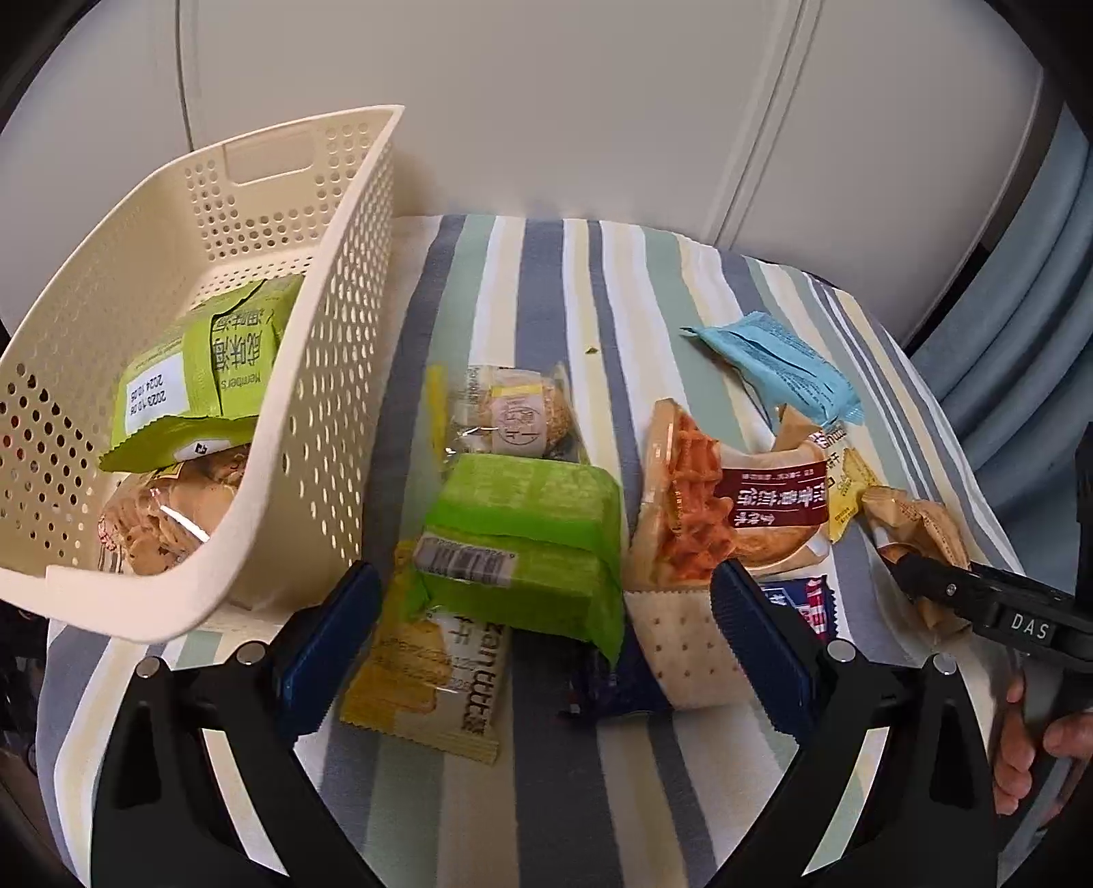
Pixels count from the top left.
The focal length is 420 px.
Quick one: depth of the cream perforated basket?
A) 42.1 cm
B) 22.1 cm
Answer: B
Does the green packet at (521, 541) measure less than 3.5 cm from side to side?
A) No
B) Yes
Answer: A
How much distance separates the camera from the striped cloth?
A) 5.2 cm
B) 9.8 cm
Answer: B
